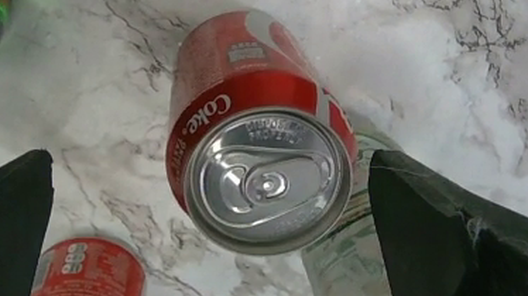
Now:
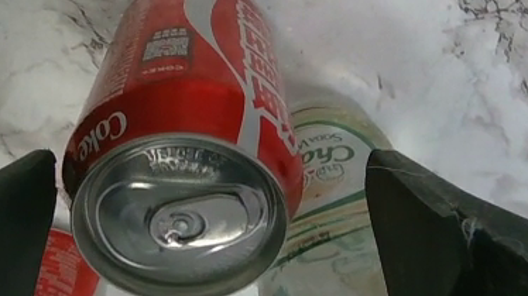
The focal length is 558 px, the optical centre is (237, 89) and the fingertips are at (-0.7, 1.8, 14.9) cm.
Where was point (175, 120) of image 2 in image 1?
[269, 98]
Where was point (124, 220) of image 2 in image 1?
[224, 183]
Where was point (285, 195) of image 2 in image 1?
[349, 160]
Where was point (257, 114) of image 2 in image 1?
[326, 98]
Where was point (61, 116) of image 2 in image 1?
[117, 133]
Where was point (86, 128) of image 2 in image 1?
[193, 109]
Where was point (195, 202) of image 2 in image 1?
[281, 165]
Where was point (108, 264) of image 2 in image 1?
[205, 221]
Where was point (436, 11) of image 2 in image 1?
[438, 44]
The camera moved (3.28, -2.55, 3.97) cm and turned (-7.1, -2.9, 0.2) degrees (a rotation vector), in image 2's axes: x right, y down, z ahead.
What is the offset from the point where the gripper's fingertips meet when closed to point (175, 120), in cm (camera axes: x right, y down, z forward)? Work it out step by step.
Same point in image 1: (269, 98)
Lens distortion: small
Corrected for the turn = (269, 98) rotated by (7.1, 2.9, -0.2) degrees = (298, 28)
Disparity in x = 298 − 175 = 123 px
Pixels from centre = 298 − 237 = 61 px
Depth = (focal length × move right − pixels from centre × move ahead) ÷ disparity = (558 × 3.28 − 61 × 3.97) ÷ 123 = (1830.24 − 242.17) ÷ 123 = 1588.07 ÷ 123 = 12.9 cm
Right of the camera = (x − centre x) × depth ÷ focal length = (175 − 237) × 12.9 ÷ 558 = -1.4 cm
Down from the camera = (y − centre y) × depth ÷ focal length = (120 − 89) × 12.9 ÷ 558 = 0.7 cm
From the fingertips = (right, down, depth) − fingertips = (-1.4, 0.7, 12.9) − (-0.7, 1.8, 14.9) = (-0.7, -1.1, -2.0) cm
Between the fingers? no
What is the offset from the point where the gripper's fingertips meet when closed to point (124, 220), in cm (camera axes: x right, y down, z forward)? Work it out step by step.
Same point in image 1: (224, 183)
Lens distortion: small
Corrected for the turn = (224, 183) rotated by (7.1, 2.9, -0.2) degrees = (252, 113)
Disparity in x = 252 − 124 = 128 px
Pixels from centre = 252 − 237 = 15 px
Depth = (focal length × move right − pixels from centre × move ahead) ÷ disparity = (558 × 3.28 − 15 × 3.97) ÷ 128 = (1830.24 − 59.55) ÷ 128 = 1770.69 ÷ 128 = 13.8 cm
Right of the camera = (x − centre x) × depth ÷ focal length = (124 − 237) × 13.8 ÷ 558 = -2.8 cm
Down from the camera = (y − centre y) × depth ÷ focal length = (220 − 89) × 13.8 ÷ 558 = 3.2 cm
From the fingertips = (right, down, depth) − fingertips = (-2.8, 3.2, 13.8) − (-0.7, 1.8, 14.9) = (-2.1, 1.4, -1.1) cm
Between the fingers? maybe
